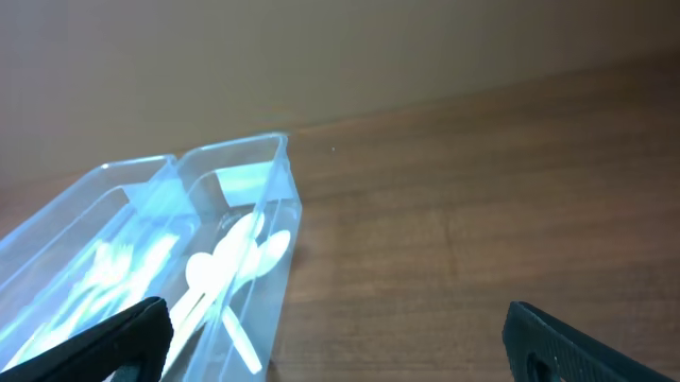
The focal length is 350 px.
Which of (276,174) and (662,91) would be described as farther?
(662,91)

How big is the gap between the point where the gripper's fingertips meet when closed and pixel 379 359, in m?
0.19

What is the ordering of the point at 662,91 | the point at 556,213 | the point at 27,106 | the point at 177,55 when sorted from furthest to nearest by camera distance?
1. the point at 27,106
2. the point at 177,55
3. the point at 662,91
4. the point at 556,213

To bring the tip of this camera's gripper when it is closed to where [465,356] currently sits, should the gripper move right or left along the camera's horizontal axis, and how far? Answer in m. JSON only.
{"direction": "right", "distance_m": 0.093}

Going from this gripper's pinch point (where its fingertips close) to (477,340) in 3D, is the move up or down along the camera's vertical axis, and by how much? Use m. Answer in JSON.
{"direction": "down", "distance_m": 0.076}

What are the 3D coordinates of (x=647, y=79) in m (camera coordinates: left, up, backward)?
(-0.444, 0.159, -0.489)

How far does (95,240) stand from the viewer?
0.42 meters

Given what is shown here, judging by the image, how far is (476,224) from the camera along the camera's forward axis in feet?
1.13

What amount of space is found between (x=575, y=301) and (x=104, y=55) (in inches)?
28.32

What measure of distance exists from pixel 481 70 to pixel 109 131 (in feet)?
2.25

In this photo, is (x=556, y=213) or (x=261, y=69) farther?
(x=261, y=69)

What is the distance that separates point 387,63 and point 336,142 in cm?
15.8

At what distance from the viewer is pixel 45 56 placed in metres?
0.57

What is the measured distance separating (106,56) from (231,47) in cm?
21.4

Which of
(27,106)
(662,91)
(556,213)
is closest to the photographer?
(556,213)

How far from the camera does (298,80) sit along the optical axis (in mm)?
588

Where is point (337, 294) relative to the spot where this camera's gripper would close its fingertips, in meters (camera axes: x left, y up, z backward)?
(-0.001, -0.061, -0.220)

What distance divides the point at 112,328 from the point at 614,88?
0.64 m

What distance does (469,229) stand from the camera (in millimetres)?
340

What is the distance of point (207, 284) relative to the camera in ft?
1.14

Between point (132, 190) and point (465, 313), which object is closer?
point (465, 313)

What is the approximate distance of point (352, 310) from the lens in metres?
0.30

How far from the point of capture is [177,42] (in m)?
0.56

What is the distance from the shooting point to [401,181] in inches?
16.96

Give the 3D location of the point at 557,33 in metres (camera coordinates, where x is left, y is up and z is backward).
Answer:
(-0.344, 0.245, -0.533)

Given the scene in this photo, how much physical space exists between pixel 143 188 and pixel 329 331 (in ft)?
1.06

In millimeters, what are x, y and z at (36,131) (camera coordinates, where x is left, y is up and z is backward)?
(579, 113, -658)
